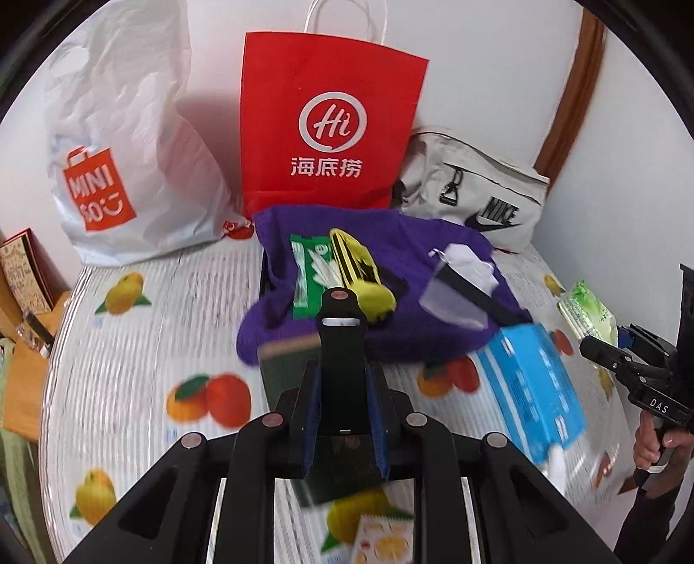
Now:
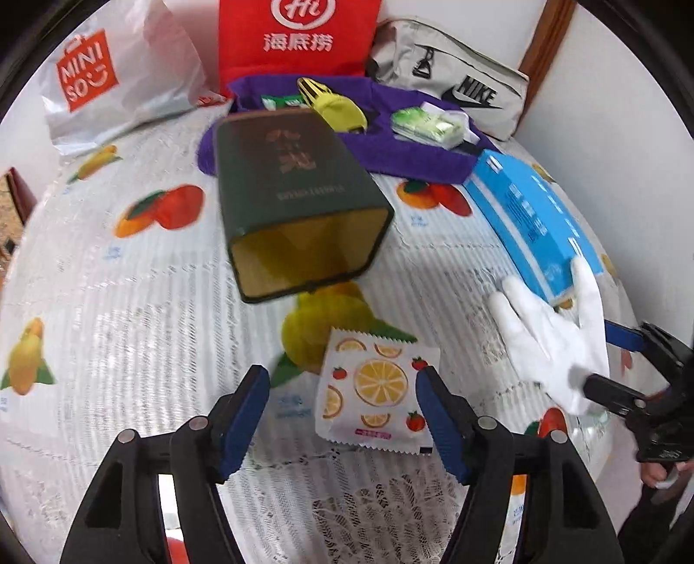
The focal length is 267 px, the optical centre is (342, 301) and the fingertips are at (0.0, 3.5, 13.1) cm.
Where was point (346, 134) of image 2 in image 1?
[377, 327]
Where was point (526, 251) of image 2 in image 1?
[519, 426]
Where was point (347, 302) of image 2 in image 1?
[371, 495]
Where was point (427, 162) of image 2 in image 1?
[449, 344]
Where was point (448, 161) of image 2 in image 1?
[467, 339]
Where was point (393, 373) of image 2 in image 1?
[399, 543]
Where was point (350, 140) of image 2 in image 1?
[381, 344]
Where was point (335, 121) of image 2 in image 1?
[368, 309]
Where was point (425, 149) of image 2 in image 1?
[449, 333]
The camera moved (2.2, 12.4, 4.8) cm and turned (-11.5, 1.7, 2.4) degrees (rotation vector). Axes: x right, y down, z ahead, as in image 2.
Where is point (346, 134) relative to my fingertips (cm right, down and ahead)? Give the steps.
In image 1: (377, 327)
Lens distortion: too large to triangulate
Depth ≈ 19.2 cm
Right of the camera ≈ 0.4 cm
Down from the camera ≈ -13.9 cm
Offset = (right, down, depth) − fingertips = (0.4, -13.9, 19.2) − (0.0, 3.5, 13.1) = (0.4, -17.4, 6.1) cm
Between the fingers? no
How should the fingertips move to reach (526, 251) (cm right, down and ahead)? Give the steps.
In image 1: (519, 426)
Lens distortion: too large to triangulate
Depth ≈ 19.4 cm
Right of the camera ≈ 16.4 cm
Down from the camera ≈ -4.4 cm
Offset = (right, down, depth) − fingertips = (16.4, -4.4, 19.4) − (0.0, 3.5, 13.1) = (16.4, -7.9, 6.3) cm
Between the fingers? no
